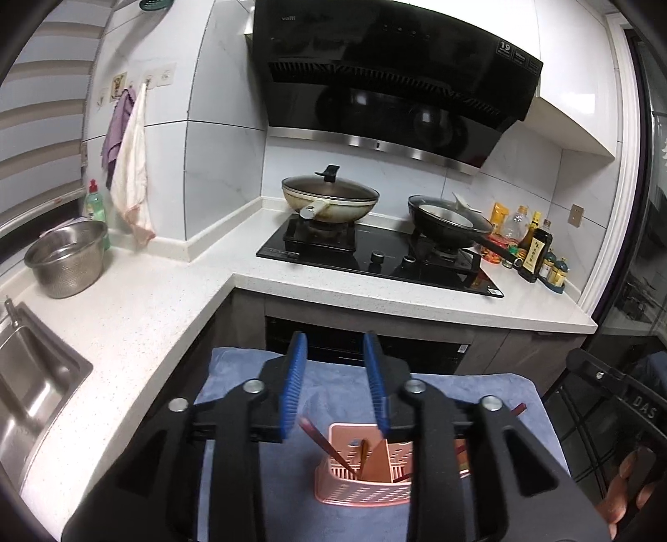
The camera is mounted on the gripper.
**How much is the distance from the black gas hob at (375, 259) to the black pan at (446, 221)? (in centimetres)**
Around 24.6 centimetres.

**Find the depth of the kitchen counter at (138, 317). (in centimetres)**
Around 37.7 centimetres.

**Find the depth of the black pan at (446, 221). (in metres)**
The depth is 0.704 metres.

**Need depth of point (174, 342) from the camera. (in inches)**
14.0 inches or so.

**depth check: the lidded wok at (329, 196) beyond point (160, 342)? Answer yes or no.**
Yes

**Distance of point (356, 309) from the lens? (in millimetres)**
Around 601 millimetres.

